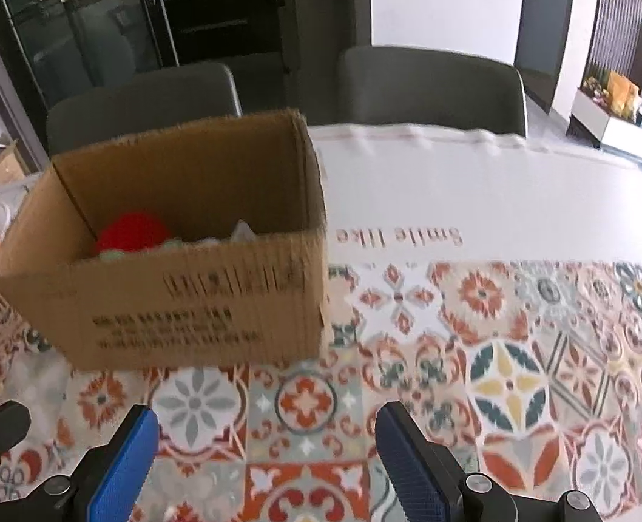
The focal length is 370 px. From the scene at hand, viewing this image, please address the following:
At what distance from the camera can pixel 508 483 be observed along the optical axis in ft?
0.765

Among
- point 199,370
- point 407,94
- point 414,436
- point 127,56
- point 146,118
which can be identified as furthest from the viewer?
point 127,56

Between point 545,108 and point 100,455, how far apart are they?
11.102 ft

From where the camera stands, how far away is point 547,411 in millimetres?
273

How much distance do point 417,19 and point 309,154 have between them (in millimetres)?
1242

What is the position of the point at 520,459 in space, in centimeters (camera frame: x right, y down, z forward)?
(17.2, 15.3, 24.6)

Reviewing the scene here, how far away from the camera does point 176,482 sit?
0.234 m

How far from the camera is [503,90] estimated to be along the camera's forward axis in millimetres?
597

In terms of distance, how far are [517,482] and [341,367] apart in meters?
0.184

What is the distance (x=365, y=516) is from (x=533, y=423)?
166 mm

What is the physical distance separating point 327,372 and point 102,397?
20.6 cm

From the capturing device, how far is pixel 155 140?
284 millimetres

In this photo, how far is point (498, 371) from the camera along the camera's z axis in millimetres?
301

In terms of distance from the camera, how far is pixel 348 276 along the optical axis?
371mm

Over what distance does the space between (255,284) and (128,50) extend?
4.847 ft

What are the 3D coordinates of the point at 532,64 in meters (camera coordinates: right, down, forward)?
(1.950, -1.806, 2.641)

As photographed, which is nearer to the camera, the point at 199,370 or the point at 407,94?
the point at 199,370

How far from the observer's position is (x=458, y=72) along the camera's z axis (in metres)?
0.591

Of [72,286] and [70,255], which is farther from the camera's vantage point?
[70,255]

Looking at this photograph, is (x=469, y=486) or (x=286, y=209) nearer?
(x=469, y=486)

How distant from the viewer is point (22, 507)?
0.048m

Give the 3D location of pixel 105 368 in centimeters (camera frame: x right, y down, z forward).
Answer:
(-19.5, 9.5, 29.0)

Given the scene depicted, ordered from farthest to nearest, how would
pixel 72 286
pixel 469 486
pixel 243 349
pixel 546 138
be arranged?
pixel 546 138 → pixel 243 349 → pixel 72 286 → pixel 469 486
